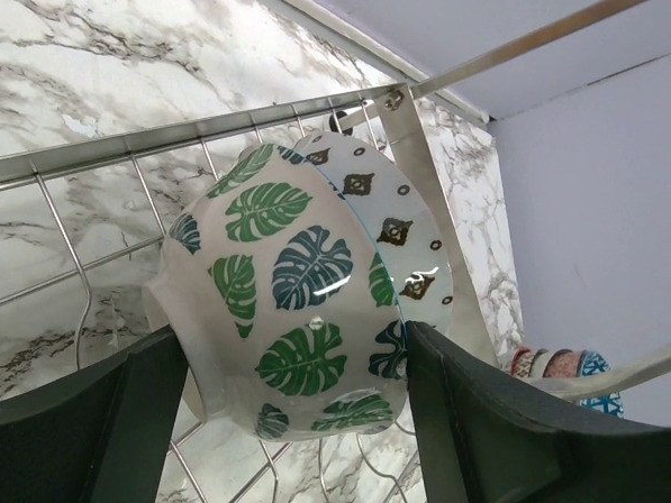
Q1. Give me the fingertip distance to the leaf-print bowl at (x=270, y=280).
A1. About 3 centimetres.

